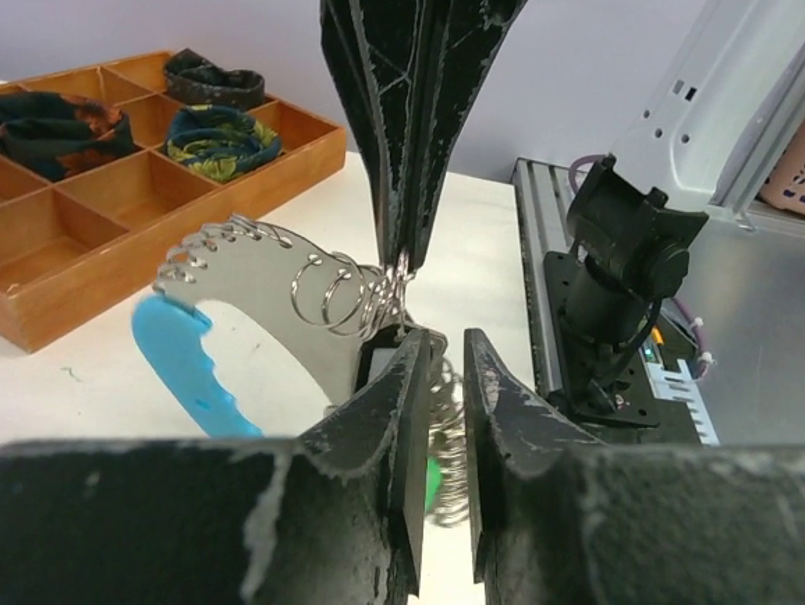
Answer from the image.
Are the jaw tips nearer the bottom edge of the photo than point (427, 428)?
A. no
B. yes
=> A.
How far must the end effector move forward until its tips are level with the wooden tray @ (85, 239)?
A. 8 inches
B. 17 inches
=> A.
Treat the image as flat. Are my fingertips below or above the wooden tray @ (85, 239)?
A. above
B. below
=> B.
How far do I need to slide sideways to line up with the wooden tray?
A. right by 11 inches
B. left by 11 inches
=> B.
